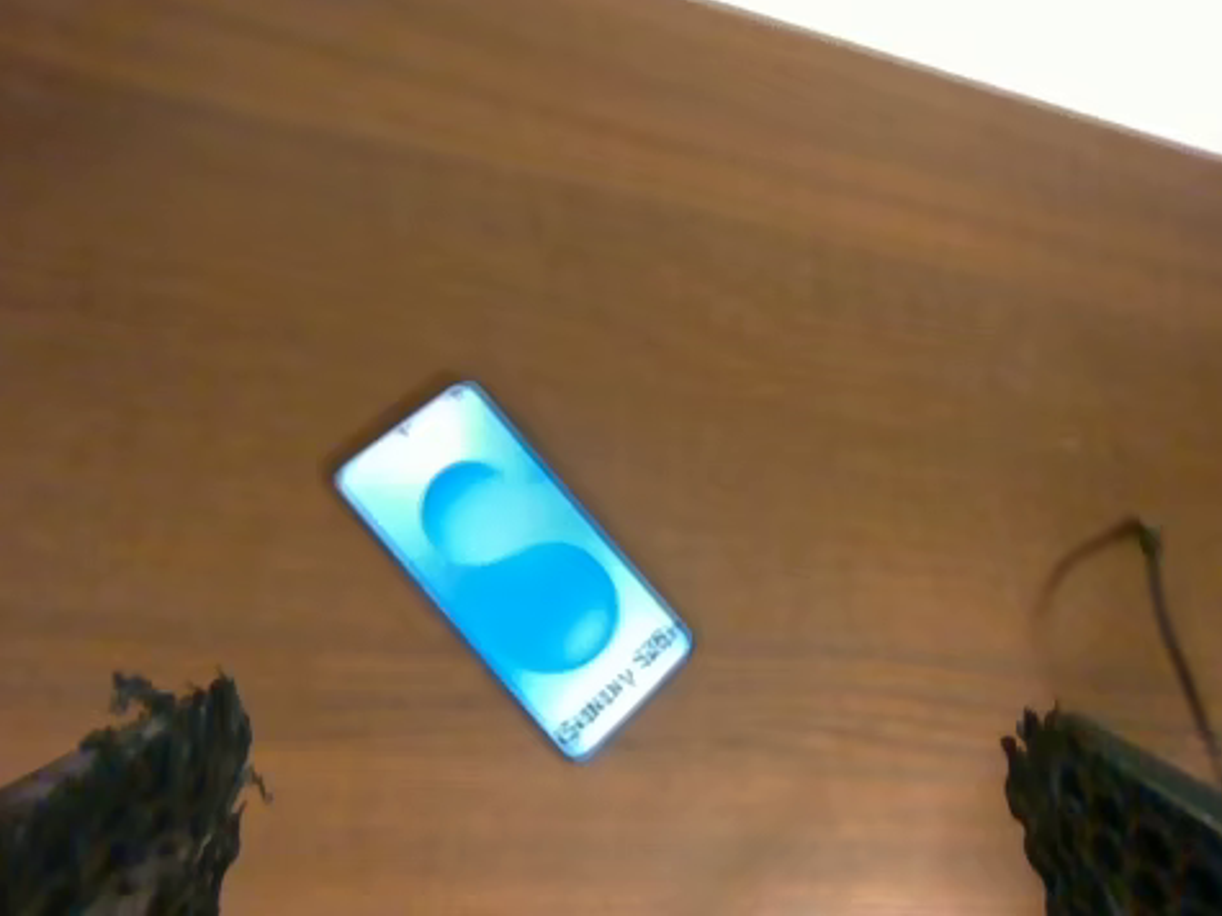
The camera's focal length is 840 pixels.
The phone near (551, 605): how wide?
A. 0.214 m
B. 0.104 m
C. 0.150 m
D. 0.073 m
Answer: D. 0.073 m
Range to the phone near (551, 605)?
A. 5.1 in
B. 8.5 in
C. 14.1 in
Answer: C. 14.1 in
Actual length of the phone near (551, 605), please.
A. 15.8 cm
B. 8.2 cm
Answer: A. 15.8 cm
